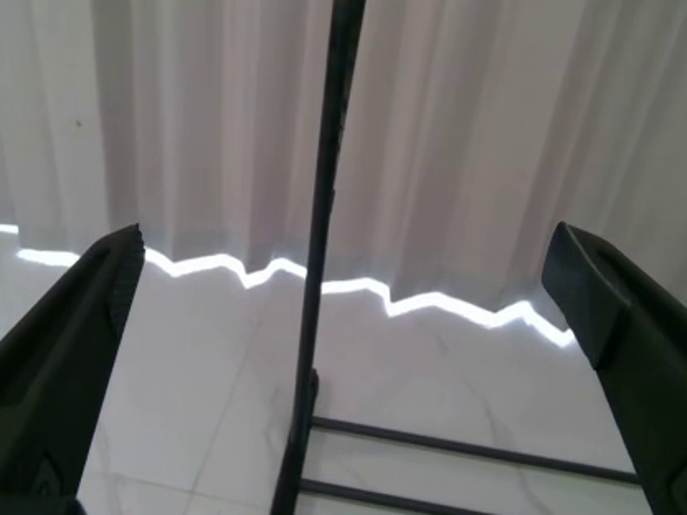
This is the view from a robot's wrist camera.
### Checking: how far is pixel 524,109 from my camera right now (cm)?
The depth is 107.5 centimetres.

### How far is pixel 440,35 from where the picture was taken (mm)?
Around 1027 millimetres.

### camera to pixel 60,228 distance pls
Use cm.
About 125.7 centimetres from the camera.

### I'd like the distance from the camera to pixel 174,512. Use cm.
Its depth is about 83.9 centimetres.

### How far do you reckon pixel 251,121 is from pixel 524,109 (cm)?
I'd say 54.0 centimetres.

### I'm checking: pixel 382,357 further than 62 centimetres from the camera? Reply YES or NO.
YES

